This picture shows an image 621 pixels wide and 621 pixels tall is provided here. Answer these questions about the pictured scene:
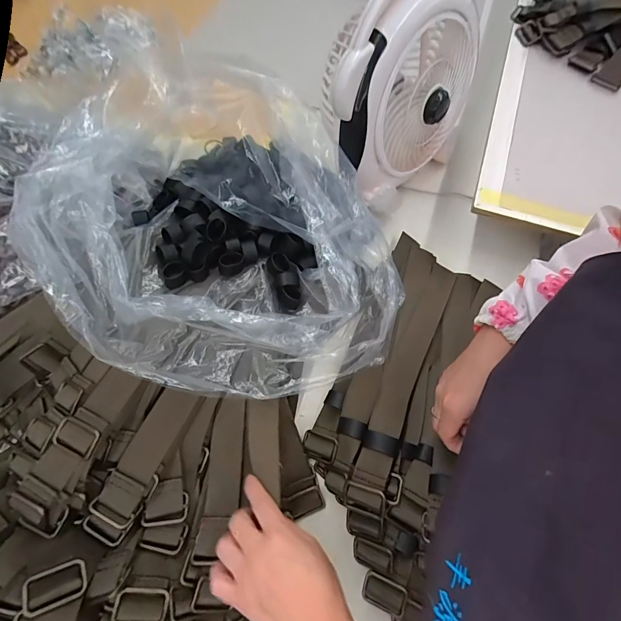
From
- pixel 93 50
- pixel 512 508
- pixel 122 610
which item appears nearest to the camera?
pixel 512 508

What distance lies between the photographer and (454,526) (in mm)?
216

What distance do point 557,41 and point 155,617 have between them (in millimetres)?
920

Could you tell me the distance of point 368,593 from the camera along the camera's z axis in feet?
1.258

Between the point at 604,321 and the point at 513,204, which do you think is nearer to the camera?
the point at 604,321

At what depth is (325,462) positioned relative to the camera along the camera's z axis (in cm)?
42.8

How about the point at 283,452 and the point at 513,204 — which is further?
the point at 513,204

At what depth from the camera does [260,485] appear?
361 mm

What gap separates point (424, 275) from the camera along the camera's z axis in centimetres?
52.1

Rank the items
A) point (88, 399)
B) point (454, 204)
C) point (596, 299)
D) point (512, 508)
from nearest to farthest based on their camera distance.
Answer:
point (512, 508)
point (596, 299)
point (88, 399)
point (454, 204)

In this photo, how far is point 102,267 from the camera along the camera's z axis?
38.3cm

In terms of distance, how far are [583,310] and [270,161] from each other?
377 millimetres

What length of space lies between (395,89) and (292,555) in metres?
0.481

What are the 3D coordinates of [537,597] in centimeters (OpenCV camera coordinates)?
(10.3, 13.0, 17.0)

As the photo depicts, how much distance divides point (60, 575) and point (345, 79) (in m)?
0.536

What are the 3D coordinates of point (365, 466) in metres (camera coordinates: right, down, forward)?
(0.057, 0.161, 0.390)

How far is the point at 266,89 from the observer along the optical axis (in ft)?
1.490

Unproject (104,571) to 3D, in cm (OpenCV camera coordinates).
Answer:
(-18.5, 23.4, 35.0)

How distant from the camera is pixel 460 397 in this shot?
322 millimetres

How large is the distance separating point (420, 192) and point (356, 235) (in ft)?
0.621

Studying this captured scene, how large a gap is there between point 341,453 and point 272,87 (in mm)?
432

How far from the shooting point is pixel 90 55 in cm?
69.7

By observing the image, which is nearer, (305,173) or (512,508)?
(512,508)
